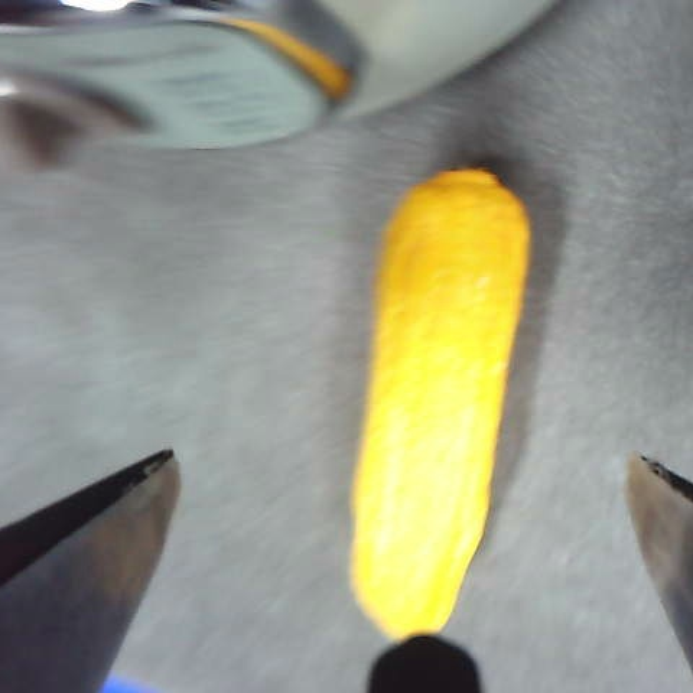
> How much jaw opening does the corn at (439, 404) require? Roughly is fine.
Around 38 millimetres, I'd say.
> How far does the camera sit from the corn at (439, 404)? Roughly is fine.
Looks like 175 millimetres.
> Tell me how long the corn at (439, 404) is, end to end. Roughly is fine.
135 millimetres, roughly.
